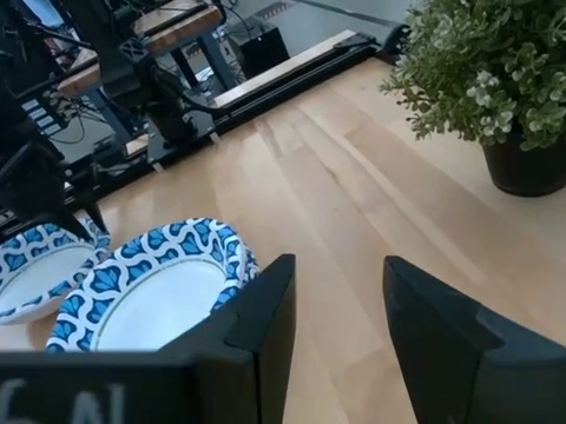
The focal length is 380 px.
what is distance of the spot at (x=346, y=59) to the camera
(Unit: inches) 26.1 in
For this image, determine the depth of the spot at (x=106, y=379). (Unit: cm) 3.6 cm
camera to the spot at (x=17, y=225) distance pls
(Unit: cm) 67.0 cm
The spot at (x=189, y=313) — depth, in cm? 36.2 cm
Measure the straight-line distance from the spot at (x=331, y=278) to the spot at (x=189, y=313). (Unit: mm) 136 mm
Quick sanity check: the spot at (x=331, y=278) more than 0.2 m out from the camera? yes
